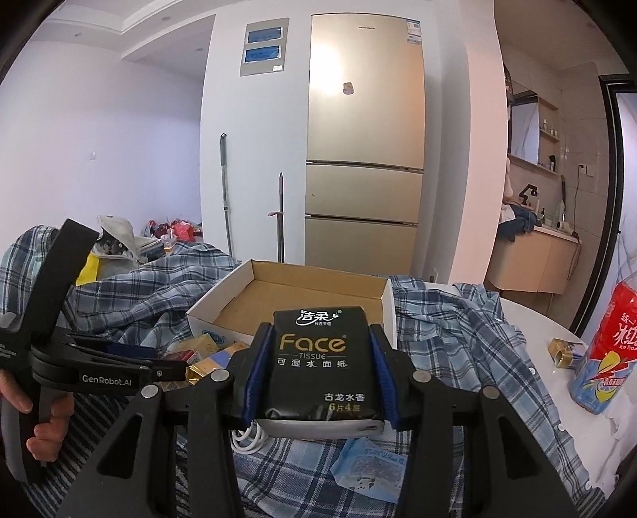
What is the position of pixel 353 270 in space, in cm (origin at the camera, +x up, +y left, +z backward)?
(-2.2, -17.5, -117.7)

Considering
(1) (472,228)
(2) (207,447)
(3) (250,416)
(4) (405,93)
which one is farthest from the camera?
(1) (472,228)

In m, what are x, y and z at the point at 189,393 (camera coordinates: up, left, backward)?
(-0.043, 0.043, -0.066)

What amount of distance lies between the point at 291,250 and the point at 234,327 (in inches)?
57.07

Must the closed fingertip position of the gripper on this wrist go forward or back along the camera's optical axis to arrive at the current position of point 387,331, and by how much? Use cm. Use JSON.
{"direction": "forward", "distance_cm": 15.6}

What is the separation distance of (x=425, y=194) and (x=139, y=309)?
5.357 feet

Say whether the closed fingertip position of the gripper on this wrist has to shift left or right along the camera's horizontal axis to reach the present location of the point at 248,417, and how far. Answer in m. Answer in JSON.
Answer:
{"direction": "left", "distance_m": 0.022}

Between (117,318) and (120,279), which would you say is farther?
(120,279)

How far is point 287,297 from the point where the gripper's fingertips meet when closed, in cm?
26.5

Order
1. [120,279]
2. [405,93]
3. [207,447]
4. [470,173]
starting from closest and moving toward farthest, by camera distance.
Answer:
[207,447] < [120,279] < [405,93] < [470,173]

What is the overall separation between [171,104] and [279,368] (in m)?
3.639

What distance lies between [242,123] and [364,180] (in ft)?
3.440

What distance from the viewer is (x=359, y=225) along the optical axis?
1085mm

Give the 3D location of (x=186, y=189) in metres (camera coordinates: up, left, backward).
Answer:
(1.086, 1.859, -3.000)

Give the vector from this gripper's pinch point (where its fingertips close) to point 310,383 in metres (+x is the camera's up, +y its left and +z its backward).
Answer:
(-0.008, 0.004, 0.045)

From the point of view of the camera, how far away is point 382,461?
12.7cm

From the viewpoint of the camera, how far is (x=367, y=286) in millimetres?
390

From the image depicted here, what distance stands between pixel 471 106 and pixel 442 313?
3.738 feet

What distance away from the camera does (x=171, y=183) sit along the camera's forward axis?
2.725 m

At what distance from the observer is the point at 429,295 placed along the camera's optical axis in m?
0.371

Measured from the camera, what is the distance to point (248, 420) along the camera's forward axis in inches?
2.41

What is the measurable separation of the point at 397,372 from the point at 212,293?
0.294 m

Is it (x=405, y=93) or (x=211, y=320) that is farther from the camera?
(x=405, y=93)

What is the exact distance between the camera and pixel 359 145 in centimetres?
95.4

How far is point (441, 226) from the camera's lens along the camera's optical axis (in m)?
1.337

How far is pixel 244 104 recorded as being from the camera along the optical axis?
4.530 ft

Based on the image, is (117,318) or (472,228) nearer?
(117,318)
